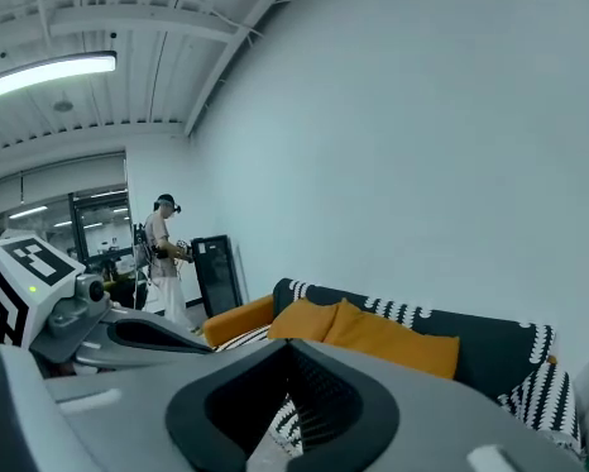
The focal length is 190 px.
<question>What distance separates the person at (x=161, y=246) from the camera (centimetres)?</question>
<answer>Maybe 142.1 centimetres.</answer>
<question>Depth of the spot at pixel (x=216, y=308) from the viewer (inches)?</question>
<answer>Maybe 77.7 inches.</answer>
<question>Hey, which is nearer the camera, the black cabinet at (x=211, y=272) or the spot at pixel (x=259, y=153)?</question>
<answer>Looks like the spot at pixel (x=259, y=153).</answer>
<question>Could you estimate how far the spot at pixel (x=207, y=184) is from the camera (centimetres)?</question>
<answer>About 240.1 centimetres.</answer>
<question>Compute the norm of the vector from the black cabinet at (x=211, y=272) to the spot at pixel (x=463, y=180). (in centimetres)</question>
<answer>Around 214.6 centimetres, point to point.</answer>
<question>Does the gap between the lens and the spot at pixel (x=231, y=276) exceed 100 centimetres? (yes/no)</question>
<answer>yes</answer>
